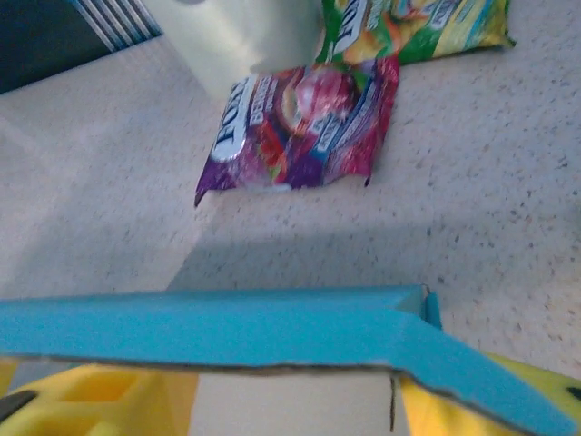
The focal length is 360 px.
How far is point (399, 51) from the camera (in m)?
0.28
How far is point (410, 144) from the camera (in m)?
0.26
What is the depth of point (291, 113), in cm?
25.8
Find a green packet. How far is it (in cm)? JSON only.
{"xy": [418, 31], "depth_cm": 27.6}
